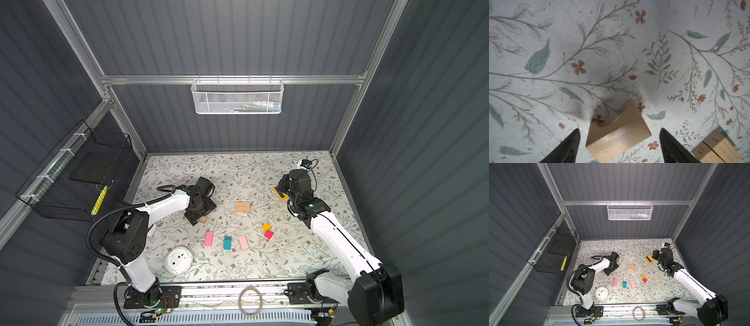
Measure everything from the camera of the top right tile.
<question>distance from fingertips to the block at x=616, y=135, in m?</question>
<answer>0.009 meters in a straight line.</answer>
